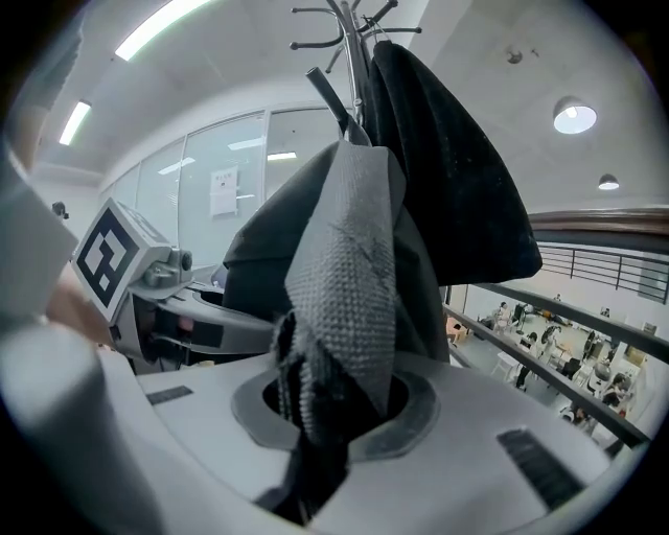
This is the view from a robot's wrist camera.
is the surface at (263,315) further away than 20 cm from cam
no
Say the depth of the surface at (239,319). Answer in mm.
~100 mm
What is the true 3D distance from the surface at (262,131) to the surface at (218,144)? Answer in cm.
~50.9 cm
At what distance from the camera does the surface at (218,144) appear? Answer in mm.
~1184 mm
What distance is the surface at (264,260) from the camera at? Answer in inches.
~5.0 in
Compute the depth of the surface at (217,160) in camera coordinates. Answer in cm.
~120.9 cm
